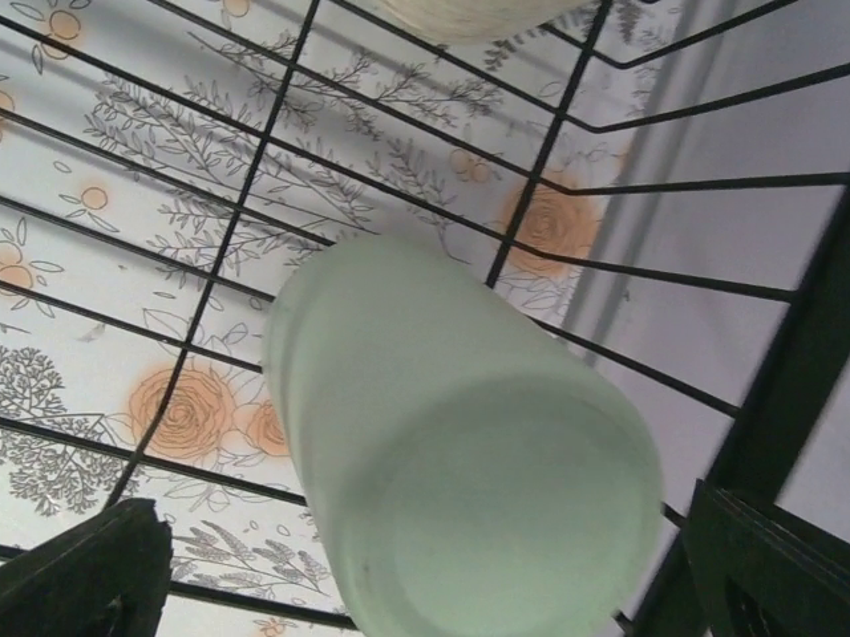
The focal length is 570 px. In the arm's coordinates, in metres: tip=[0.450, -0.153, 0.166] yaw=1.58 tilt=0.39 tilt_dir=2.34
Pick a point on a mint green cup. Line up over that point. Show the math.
Mint green cup: at (461, 451)
Going straight down, the gripper lands at: (440, 526)
Offset right in the picture ≈ 0.004 m
Offset up in the picture ≈ 0.013 m
Picture right, in the arm's axes = (cos(yaw), sin(yaw)) = (cos(1.58), sin(1.58)) = (-0.009, 1.000)
Picture up, in the arm's axes = (-sin(yaw), cos(yaw)) = (-1.000, -0.009)
Move = offset right × picture right + offset up × picture up = 0.004 × (-0.009, 1.000) + 0.013 × (-1.000, -0.009) = (-0.013, 0.004) m
New position = tip + move = (0.450, -0.153) + (-0.013, 0.004) = (0.437, -0.149) m
Distance to move = √((-0.013)² + 0.004²) = 0.014 m
Lined up before the move (within 0.02 m)? 0.014 < 0.02, so yes
